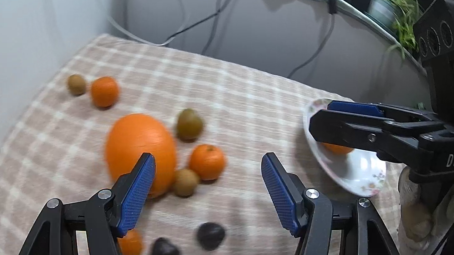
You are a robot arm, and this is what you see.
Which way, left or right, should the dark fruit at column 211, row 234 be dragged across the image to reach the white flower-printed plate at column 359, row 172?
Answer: right
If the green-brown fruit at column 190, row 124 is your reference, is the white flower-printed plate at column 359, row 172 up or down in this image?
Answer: down
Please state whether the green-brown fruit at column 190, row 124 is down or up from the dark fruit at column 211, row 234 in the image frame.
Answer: up
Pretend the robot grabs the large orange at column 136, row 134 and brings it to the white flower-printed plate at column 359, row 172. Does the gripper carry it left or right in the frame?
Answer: right
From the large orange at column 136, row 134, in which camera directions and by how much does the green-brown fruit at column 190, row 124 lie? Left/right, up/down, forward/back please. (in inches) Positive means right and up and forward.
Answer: 1.4, 0.1, 2.5
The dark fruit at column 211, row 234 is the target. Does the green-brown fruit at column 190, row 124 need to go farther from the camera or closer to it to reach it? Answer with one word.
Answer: closer
